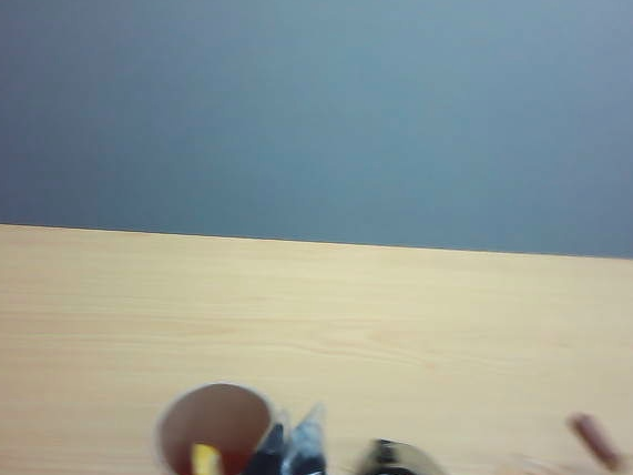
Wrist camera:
lens-to-cup located at (228,416) distance (cm): 34.1
side offset from the gripper to the cup located at (228,416) (cm): 6.6 to the left
